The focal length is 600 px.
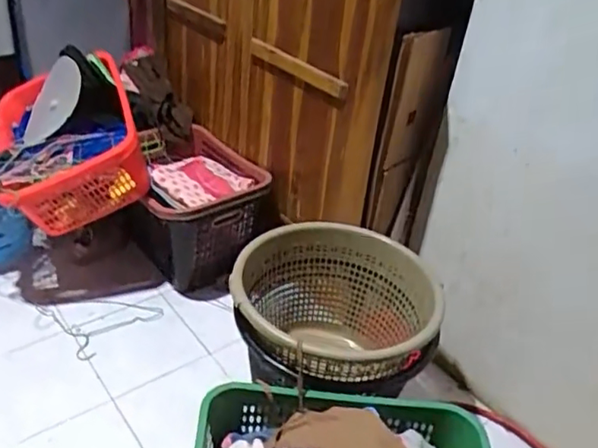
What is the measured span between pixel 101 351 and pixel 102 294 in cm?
30.4

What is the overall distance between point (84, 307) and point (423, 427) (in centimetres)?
117.3

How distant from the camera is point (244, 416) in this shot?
50.12 inches

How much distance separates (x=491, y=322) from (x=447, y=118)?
63.4 centimetres

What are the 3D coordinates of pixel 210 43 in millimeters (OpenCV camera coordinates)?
(-383, -785, 2572)

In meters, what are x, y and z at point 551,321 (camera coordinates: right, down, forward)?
(0.689, 0.267, 1.673)

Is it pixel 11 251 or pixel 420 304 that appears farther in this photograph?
pixel 11 251

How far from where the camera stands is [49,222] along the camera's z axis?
1847mm

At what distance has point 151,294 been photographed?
203.3 centimetres

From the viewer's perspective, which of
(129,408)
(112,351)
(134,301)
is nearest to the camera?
(129,408)

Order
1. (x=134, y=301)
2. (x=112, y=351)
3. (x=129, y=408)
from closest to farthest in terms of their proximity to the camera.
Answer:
(x=129, y=408)
(x=112, y=351)
(x=134, y=301)

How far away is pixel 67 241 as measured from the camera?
2.289 meters

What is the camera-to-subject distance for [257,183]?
2.174 metres

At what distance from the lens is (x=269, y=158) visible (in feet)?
8.231

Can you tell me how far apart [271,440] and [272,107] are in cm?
139.0

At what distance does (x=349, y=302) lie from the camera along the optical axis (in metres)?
1.767

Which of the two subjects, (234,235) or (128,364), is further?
(234,235)

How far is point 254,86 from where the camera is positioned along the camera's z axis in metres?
2.340

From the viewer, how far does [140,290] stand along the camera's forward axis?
2046 millimetres

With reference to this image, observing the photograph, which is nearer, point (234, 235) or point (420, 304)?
point (420, 304)

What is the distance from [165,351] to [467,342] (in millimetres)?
908

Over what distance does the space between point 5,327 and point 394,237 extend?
4.311ft

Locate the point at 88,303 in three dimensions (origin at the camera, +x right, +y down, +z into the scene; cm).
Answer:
(-69.3, 26.2, 192.7)
